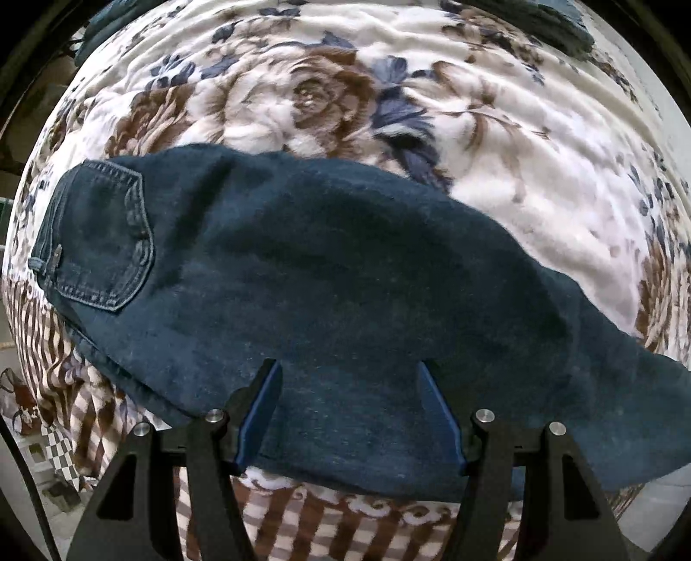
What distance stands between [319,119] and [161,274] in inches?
5.70

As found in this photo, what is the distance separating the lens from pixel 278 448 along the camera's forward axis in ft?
0.400

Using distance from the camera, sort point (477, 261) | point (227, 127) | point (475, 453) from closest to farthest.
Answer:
point (475, 453) < point (477, 261) < point (227, 127)

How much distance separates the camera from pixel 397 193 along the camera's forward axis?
0.115 meters

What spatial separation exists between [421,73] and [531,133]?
0.319 feet

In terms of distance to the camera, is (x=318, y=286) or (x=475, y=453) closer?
(x=475, y=453)

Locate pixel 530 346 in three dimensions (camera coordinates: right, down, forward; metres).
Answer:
(0.100, 0.029, 0.115)

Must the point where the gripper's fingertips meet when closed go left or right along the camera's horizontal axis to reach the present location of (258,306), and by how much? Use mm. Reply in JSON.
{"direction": "left", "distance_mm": 43}

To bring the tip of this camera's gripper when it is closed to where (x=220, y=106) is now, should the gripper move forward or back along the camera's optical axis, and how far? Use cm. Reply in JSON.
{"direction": "forward", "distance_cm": 2.8}

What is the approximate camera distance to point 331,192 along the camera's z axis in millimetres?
116

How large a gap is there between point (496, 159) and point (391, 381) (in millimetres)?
157

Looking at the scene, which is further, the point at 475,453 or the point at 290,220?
the point at 290,220

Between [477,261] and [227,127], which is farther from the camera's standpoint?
[227,127]

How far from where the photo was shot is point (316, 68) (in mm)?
150

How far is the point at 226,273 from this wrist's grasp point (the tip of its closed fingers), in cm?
7.7

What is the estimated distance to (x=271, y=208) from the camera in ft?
0.392

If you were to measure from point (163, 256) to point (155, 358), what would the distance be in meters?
0.065

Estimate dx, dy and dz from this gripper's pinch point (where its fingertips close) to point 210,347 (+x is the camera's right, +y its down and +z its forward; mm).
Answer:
(-75, -4, 3)

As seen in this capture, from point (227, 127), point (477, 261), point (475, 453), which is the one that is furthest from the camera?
point (227, 127)

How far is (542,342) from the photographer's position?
11.3 cm

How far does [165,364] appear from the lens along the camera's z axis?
0.134 metres

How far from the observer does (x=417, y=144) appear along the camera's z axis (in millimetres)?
149

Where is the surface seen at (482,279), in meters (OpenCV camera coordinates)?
(0.065, -0.006, 0.114)

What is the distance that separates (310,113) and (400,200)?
103 mm

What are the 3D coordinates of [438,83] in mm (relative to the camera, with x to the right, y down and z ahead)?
(72, -160, 148)

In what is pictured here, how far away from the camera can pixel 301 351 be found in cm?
12.7

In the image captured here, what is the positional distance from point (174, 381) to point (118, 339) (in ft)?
0.183
